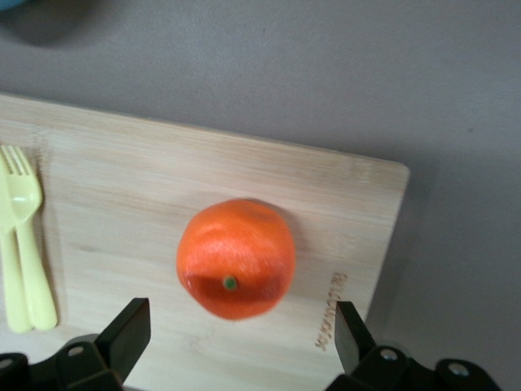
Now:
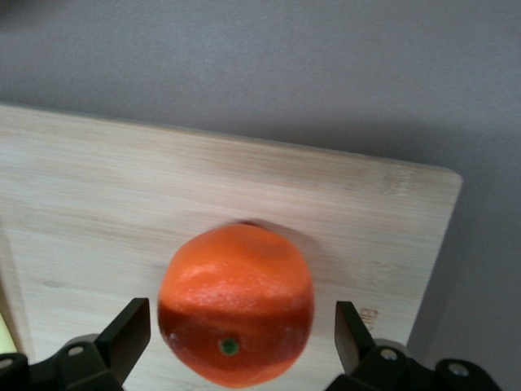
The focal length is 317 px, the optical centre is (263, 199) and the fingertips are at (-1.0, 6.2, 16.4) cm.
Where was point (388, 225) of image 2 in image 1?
[354, 205]
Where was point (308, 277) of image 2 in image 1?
[291, 240]
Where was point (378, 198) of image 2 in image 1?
[346, 184]
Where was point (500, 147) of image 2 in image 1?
[440, 148]
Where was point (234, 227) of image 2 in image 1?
[236, 201]
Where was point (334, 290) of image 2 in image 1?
[312, 257]
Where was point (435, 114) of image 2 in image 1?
[391, 122]
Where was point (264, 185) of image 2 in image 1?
[259, 171]
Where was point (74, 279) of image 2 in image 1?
[105, 245]
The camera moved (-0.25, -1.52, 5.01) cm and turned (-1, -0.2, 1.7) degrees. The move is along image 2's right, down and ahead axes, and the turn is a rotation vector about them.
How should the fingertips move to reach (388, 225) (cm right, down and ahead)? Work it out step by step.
In image 1: (354, 205)
Lens distortion: small
Corrected for the turn = (354, 205) rotated by (1, 0.2, -1.7) degrees = (355, 197)
Parallax in x = 355 - 388 = -33 px
Pixels from centre = 355 - 263 = 92 px
Depth = (focal length * move right - pixels from centre * move ahead) / parallax = (317 * (-0.25) - 92 * 5.01) / (-33) = (-79.25 - 460.92) / (-33) = -540.17 / (-33) = 16.4 cm
Right of the camera = (x - centre x) * depth / focal length = (388 - 263) * 16.4 / 317 = 6.5 cm
Down from the camera = (y - centre y) * depth / focal length = (225 - 199) * 16.4 / 317 = 1.3 cm
From the fingertips = (right, down, depth) - fingertips = (6.5, 1.3, 16.4) - (-1.0, 6.2, 16.4) = (7.5, -4.9, 0.0) cm
Between the fingers? no
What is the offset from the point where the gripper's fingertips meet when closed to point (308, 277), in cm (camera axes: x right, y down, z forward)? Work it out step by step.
In image 1: (291, 240)
Lens distortion: small
Corrected for the turn = (291, 240) rotated by (1, 0.2, -1.7) degrees = (293, 234)
Parallax in y = 234 - 277 = -43 px
Pixels from centre = 234 - 199 = 35 px
Depth = (focal length * move down - pixels from centre * move ahead) / parallax = (317 * (-1.52) - 35 * 5.01) / (-43) = (-481.84 - 175.35) / (-43) = -657.19 / (-43) = 15.3 cm
Right of the camera = (x - centre x) * depth / focal length = (308 - 263) * 15.3 / 317 = 2.2 cm
Down from the camera = (y - centre y) * depth / focal length = (277 - 199) * 15.3 / 317 = 3.8 cm
From the fingertips = (right, down, depth) - fingertips = (2.2, 3.8, 15.3) - (-1.0, 6.2, 16.4) = (3.2, -2.4, -1.1) cm
Between the fingers? no
